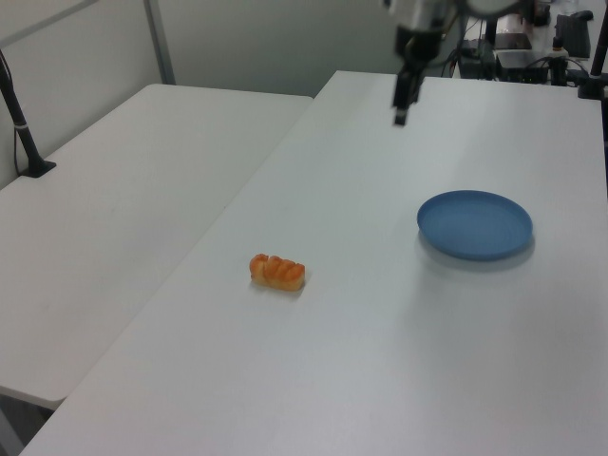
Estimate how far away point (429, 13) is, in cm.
88.5
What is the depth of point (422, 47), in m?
0.929
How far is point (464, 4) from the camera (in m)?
0.790
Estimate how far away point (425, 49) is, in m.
0.931
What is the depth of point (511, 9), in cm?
78.3
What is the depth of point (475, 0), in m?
0.773
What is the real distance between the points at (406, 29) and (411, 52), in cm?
3.7
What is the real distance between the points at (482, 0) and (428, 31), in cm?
17.1
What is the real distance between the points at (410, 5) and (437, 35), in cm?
7.0
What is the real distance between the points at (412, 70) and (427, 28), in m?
0.074
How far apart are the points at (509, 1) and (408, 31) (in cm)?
19.2
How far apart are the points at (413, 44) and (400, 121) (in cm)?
13.3
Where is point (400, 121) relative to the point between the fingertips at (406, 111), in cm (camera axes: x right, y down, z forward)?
-1.8, 2.6, -4.6
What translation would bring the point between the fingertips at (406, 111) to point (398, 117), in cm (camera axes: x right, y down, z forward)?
-2.2, 2.0, -5.2
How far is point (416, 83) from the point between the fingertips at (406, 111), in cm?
8.2
